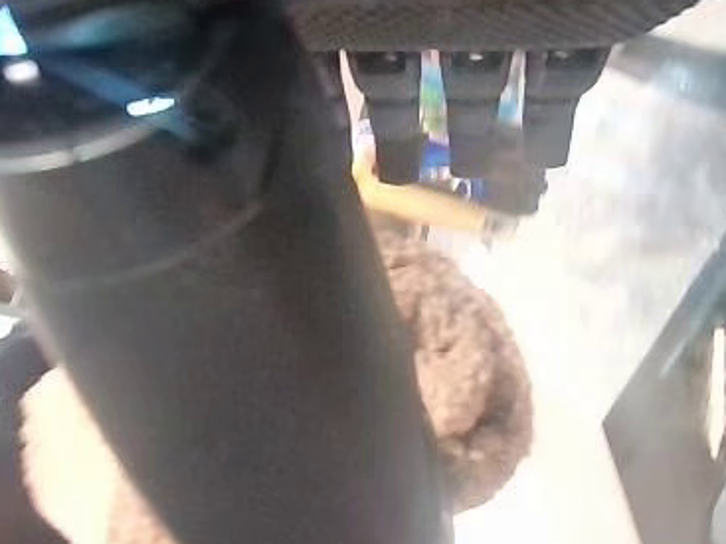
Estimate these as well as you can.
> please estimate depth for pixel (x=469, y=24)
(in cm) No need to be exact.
7 cm
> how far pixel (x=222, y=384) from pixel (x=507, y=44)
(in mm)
55 mm
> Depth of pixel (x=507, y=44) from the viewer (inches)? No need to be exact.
3 in
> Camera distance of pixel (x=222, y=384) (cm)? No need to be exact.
7 cm
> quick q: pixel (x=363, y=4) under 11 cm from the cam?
yep
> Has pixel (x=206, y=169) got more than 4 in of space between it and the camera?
nope
